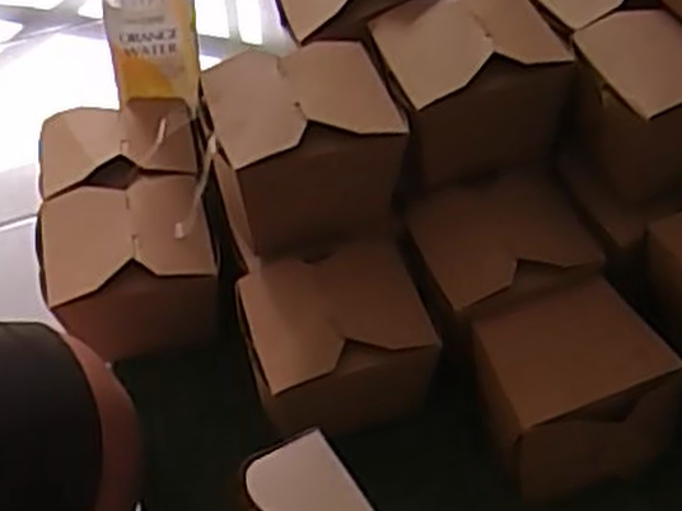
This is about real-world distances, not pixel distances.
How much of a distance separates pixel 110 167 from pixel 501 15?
0.848 ft

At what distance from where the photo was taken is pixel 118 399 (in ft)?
1.59

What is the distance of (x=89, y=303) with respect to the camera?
21.37 inches

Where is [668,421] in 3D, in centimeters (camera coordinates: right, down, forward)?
(18.0, 9.1, 50.6)

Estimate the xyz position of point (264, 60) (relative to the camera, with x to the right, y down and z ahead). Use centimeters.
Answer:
(-4.4, -11.1, 53.0)

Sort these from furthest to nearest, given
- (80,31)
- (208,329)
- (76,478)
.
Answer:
(80,31) > (208,329) > (76,478)

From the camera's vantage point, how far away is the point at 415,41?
54.0 cm

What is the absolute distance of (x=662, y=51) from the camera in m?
0.51

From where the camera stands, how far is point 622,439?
19.69 inches

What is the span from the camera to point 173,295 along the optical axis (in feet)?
1.80

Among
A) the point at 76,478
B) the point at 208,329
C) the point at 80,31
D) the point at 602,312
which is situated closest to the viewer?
the point at 76,478

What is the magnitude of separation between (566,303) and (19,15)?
153.0 centimetres

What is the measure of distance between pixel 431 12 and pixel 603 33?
0.10m

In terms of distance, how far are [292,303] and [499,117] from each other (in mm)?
160

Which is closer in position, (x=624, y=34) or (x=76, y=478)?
(x=76, y=478)

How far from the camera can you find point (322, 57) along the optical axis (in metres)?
0.53

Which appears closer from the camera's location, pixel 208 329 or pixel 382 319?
pixel 382 319

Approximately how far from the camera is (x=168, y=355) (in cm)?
58.7

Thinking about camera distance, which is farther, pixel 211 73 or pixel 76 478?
pixel 211 73

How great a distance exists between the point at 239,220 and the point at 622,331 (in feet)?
0.73

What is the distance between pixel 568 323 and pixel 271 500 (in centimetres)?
26.0

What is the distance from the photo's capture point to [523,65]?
50.8 cm

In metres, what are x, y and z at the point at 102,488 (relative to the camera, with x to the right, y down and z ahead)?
(-0.120, 0.118, 0.474)
